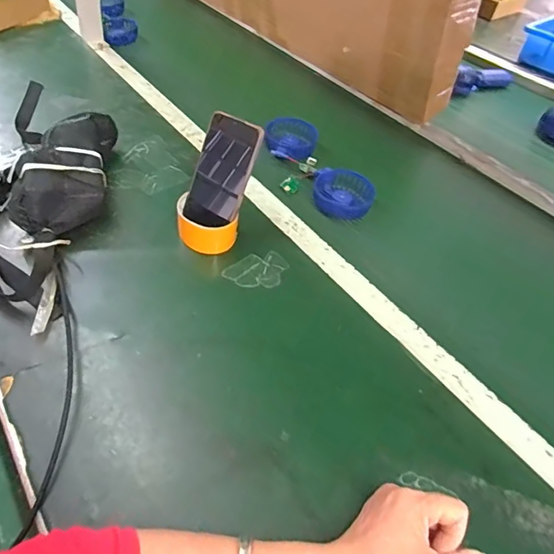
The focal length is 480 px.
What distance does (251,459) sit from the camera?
46.8cm

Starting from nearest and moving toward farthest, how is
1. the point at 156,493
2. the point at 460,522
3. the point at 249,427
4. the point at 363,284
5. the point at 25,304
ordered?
the point at 460,522, the point at 156,493, the point at 249,427, the point at 25,304, the point at 363,284

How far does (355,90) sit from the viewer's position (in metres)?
0.940

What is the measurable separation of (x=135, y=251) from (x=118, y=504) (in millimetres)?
307

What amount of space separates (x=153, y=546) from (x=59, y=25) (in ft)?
3.710

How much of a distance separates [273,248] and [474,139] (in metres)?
0.568

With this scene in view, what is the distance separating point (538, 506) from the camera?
479 mm

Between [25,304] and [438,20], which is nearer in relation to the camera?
[25,304]

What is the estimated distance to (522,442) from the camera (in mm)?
515

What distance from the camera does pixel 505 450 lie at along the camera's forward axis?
506mm

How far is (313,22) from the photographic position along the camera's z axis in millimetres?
898

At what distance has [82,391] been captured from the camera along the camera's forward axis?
48.6 centimetres

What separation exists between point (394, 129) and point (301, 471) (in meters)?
0.692

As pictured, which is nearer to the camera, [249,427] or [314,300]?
[249,427]

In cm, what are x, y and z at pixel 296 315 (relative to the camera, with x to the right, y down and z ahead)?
(2.0, 4.3, 58.3)

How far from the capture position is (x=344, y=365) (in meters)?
0.550

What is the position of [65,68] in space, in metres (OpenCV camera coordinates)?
(-0.431, -0.426, 0.893)

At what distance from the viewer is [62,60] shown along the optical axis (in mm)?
915

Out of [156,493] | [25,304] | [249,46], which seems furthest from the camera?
[249,46]

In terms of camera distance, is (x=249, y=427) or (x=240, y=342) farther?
(x=240, y=342)

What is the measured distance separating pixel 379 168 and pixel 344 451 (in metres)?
0.628

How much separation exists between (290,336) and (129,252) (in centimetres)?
23.9

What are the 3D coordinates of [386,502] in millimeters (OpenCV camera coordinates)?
(82, 173, 405)
